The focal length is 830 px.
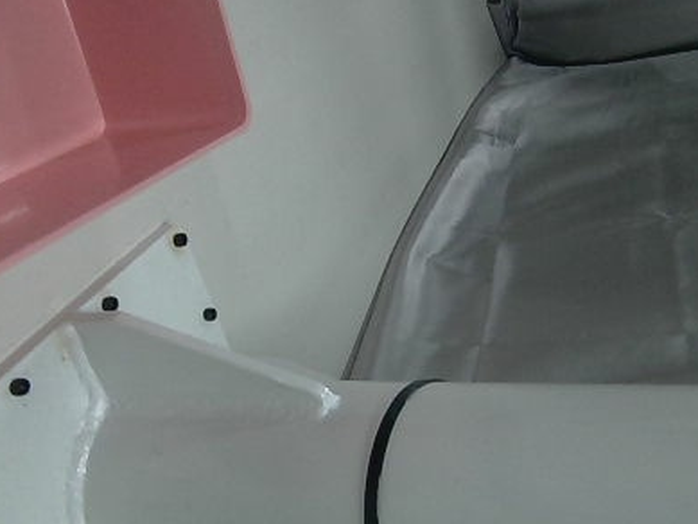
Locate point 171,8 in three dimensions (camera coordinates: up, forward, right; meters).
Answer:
(0.142, 0.462, -0.100)

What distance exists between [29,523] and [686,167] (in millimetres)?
867

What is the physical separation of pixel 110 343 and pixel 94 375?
27mm

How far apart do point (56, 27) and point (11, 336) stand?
181 mm

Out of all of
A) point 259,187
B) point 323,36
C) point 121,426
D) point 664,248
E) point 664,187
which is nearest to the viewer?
point 121,426

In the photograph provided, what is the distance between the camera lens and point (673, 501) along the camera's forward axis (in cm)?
34.5

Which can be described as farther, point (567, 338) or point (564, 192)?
point (564, 192)

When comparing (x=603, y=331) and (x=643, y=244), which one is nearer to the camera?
(x=603, y=331)

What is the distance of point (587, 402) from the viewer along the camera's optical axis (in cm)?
39.5

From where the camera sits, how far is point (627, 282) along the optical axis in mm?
862

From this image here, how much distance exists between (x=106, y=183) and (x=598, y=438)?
0.26 m

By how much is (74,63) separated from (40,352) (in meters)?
0.17

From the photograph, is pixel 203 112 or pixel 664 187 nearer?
pixel 203 112

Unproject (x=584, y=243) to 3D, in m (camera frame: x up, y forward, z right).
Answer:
(0.021, 0.934, 0.262)

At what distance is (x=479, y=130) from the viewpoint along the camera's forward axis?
3.708ft

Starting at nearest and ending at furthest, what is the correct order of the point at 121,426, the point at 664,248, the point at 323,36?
1. the point at 121,426
2. the point at 323,36
3. the point at 664,248

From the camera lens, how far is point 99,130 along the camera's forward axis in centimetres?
51.0

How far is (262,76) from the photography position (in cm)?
68.8

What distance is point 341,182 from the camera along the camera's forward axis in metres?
0.81

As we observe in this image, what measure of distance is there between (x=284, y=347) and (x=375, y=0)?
0.42 metres

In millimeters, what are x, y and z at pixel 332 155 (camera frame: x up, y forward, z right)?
(103, 799, -16)

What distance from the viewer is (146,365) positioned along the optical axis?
46.5cm

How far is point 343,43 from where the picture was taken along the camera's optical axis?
829mm
